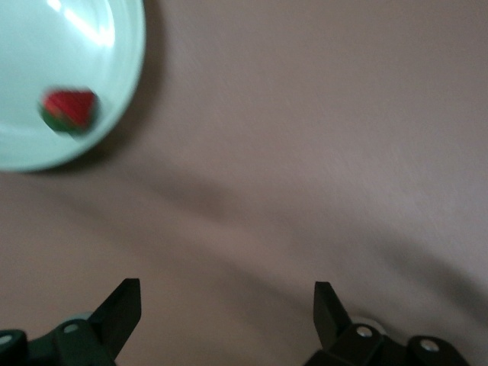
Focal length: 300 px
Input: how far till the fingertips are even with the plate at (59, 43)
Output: 66 millimeters
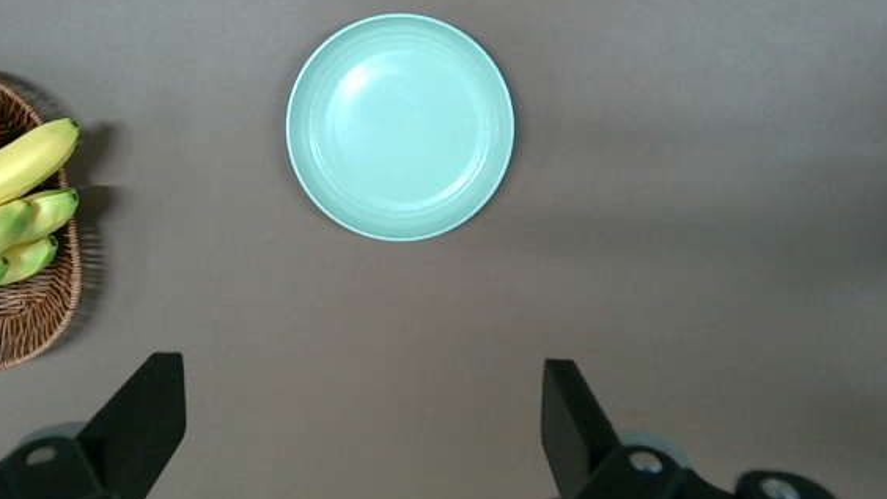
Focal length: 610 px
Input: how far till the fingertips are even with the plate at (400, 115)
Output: 394 millimeters
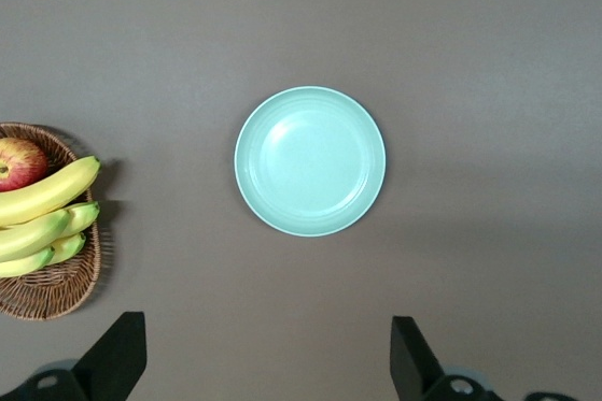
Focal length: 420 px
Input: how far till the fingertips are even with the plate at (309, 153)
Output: 411 millimeters
